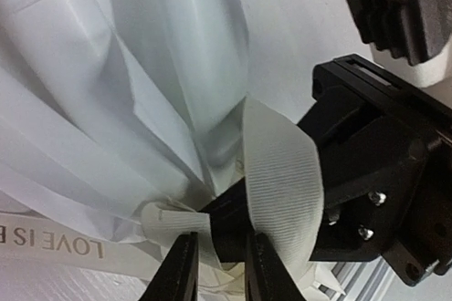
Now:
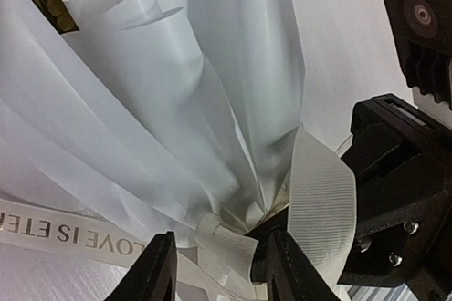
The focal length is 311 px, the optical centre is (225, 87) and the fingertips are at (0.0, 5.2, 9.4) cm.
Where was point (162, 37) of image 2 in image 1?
[61, 12]
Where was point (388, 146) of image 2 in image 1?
[347, 110]
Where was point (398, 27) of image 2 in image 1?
out of view
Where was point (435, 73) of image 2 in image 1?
[387, 24]
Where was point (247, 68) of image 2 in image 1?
[175, 40]
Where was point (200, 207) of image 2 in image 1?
[141, 195]
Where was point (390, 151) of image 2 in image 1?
[349, 115]
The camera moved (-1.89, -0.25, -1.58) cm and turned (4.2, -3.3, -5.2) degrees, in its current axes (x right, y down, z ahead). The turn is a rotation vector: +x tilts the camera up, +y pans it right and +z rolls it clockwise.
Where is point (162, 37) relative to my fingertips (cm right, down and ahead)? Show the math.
In image 1: (61, 12)
Lens distortion: too large to triangulate
Depth by eye ≈ 9.2 cm
Right of the camera = (x - centre x) * depth / focal length = (162 - 225) * 9.2 / 311 = -1.9 cm
Down from the camera = (y - centre y) * depth / focal length = (37 - 87) * 9.2 / 311 = -1.5 cm
Offset = (right, down, depth) - fingertips = (-1.9, -1.5, 9.2) - (0.0, 5.2, 9.4) = (-1.9, -6.7, -0.2) cm
Between the fingers? no
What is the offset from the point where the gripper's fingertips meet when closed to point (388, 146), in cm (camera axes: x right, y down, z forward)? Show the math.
In image 1: (347, 110)
Lens distortion: too large to triangulate
Depth by eye ≈ 11.5 cm
Right of the camera ≈ 6.7 cm
Down from the camera ≈ 2.4 cm
Offset = (right, down, depth) - fingertips = (6.7, 2.4, 11.5) - (0.0, 5.2, 9.4) = (6.7, -2.8, 2.1) cm
Between the fingers? no
